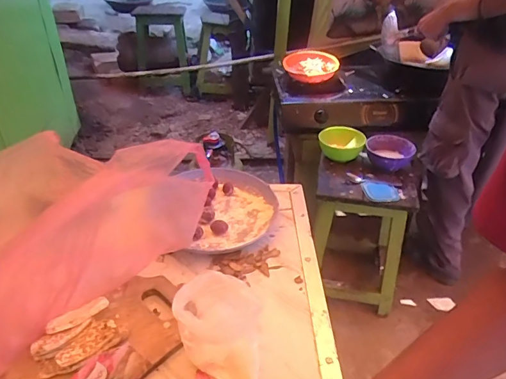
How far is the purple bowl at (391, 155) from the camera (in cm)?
142.2
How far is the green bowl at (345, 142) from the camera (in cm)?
143.5
